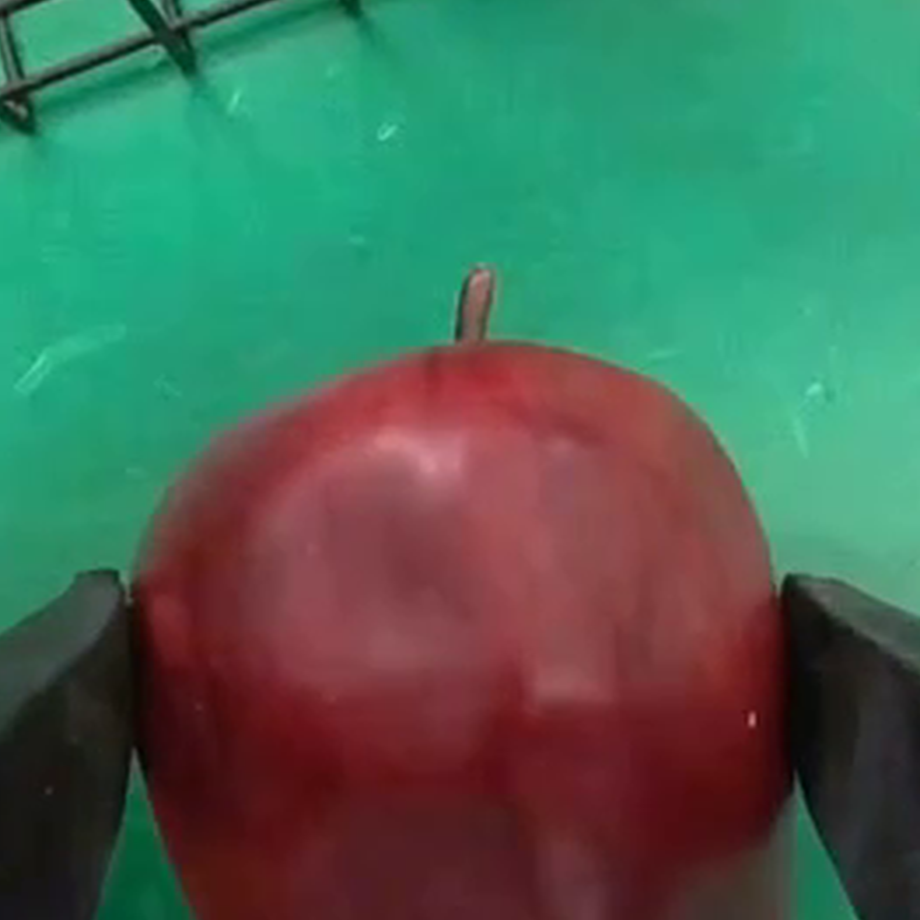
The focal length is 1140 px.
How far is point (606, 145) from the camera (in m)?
0.156
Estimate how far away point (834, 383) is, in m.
0.147
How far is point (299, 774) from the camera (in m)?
0.091
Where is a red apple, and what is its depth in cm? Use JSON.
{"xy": [463, 638], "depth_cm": 8.8}
